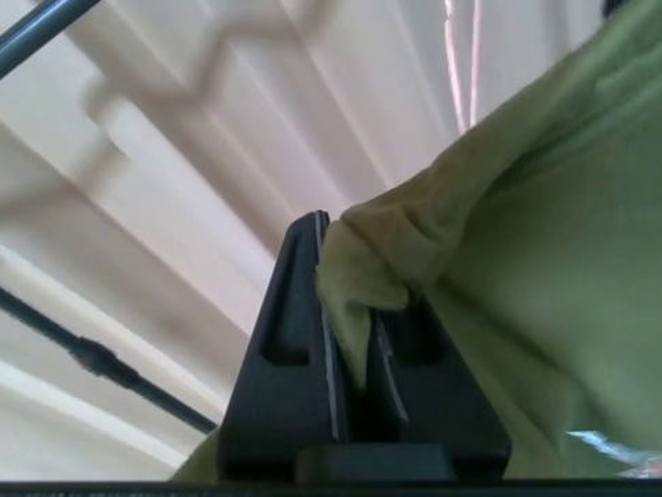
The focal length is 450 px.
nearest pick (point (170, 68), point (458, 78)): point (170, 68)
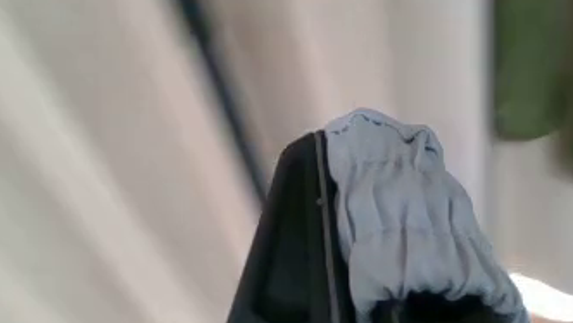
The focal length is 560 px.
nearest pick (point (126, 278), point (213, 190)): point (213, 190)
